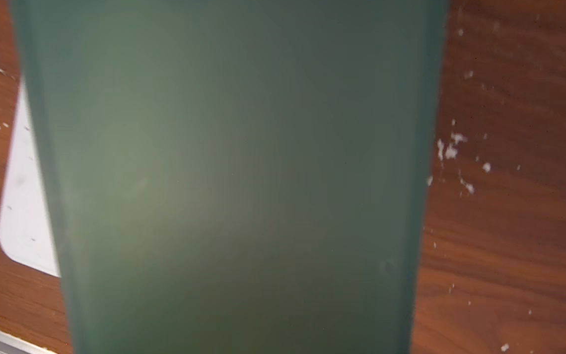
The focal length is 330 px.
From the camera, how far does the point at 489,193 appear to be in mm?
239

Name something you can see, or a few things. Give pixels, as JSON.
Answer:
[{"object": "dark green pencil case", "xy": [235, 159]}]

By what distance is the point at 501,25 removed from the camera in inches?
9.16

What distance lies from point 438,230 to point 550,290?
0.263ft

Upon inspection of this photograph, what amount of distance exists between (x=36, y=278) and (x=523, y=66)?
14.14 inches

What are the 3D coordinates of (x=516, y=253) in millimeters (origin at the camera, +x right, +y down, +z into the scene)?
(148, 47, 243)

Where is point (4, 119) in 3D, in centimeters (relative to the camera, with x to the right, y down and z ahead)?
(-20.6, -4.0, 21.9)

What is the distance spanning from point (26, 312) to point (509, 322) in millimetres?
351

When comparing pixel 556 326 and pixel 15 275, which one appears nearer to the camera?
pixel 15 275

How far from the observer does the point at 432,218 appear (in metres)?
0.24

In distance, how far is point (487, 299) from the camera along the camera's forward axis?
0.800 ft

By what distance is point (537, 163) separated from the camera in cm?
23.9

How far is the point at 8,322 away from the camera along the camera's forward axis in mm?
228

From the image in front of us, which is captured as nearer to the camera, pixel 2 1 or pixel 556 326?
pixel 2 1

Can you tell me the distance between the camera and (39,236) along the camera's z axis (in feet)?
0.63

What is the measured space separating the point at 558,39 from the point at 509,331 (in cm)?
17.4

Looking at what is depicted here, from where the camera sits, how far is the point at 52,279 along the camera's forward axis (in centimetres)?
22.8
